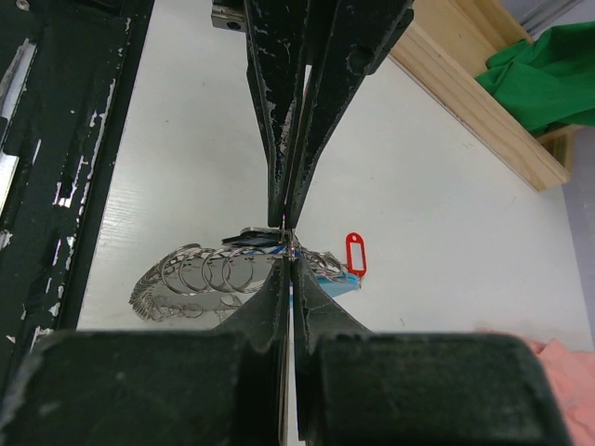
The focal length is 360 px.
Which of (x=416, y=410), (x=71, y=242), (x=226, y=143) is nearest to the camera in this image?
(x=416, y=410)

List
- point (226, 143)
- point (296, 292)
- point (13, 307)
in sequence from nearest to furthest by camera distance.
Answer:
point (296, 292)
point (13, 307)
point (226, 143)

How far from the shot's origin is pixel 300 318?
0.087 meters

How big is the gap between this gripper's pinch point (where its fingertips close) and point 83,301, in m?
0.195

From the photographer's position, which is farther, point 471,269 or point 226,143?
point 471,269

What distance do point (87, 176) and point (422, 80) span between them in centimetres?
44.3

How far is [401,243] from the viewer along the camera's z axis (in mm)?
421

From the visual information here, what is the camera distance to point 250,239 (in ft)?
0.535

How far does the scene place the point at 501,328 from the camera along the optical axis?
18.28 inches

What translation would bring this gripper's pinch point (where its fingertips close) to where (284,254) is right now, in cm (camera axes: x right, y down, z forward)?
(-0.4, -0.4, 1.0)

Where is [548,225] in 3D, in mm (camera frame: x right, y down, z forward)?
(409, 2, 584)

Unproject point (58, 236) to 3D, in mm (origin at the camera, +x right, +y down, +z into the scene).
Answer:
(-175, 9, 263)

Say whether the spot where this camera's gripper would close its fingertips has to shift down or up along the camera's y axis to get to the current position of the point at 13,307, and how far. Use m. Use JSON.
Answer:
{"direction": "down", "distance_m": 0.039}

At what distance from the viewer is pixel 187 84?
347mm

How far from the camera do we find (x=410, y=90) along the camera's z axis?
506mm

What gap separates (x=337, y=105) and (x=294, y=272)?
0.059 metres

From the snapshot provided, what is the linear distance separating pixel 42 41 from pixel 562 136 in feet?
2.321

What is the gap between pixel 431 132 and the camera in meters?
0.502

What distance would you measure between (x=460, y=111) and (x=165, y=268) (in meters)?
0.498

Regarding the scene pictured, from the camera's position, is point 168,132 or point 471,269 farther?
point 471,269

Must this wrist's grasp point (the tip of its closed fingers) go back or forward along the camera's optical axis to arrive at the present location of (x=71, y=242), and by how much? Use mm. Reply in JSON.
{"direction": "forward", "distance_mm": 117}

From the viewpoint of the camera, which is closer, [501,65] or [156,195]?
[156,195]

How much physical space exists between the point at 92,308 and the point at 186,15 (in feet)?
0.969

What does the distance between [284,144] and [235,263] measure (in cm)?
6.2

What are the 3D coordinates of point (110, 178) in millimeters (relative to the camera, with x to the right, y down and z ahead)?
(-152, -37, 292)

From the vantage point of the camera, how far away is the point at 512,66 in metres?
0.554

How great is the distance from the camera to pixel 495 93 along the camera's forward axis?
0.556m
